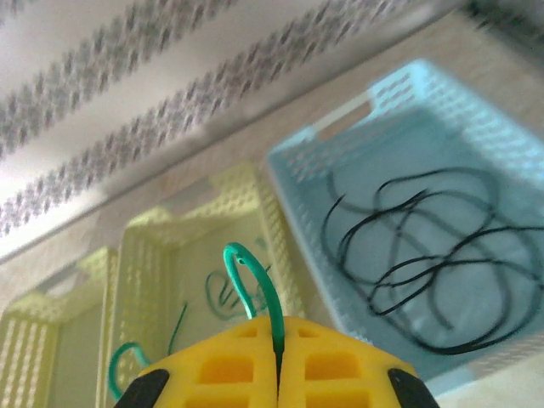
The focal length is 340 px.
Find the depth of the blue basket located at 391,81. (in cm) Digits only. 37.9
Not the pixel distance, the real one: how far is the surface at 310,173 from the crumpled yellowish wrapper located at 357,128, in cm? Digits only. not in view
